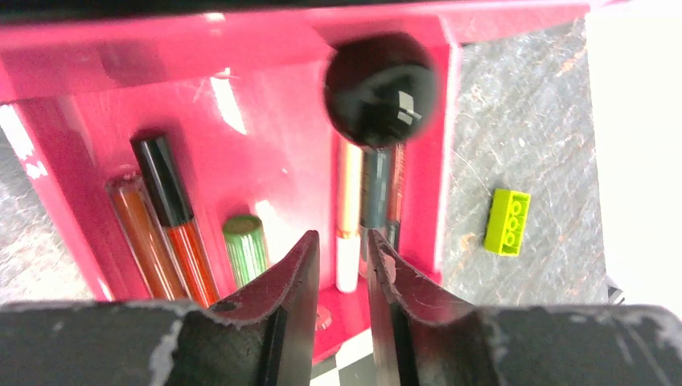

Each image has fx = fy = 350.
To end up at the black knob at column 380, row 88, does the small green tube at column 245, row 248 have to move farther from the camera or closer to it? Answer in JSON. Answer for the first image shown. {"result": "closer"}
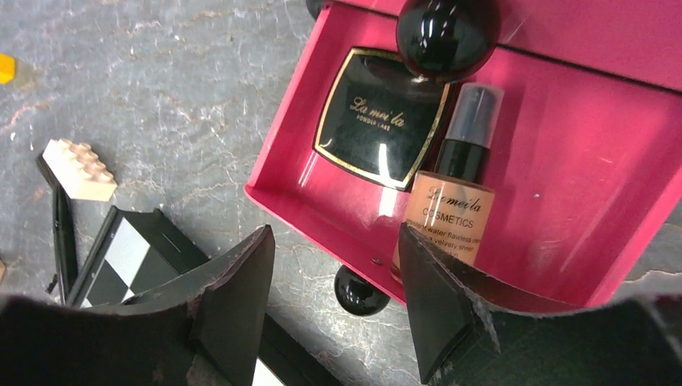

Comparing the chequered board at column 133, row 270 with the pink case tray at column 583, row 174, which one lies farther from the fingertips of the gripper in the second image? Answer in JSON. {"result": "chequered board"}
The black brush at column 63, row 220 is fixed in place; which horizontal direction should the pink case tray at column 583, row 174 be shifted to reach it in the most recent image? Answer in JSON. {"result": "left"}
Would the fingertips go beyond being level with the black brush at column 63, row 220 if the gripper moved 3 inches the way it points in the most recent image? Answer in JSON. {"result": false}
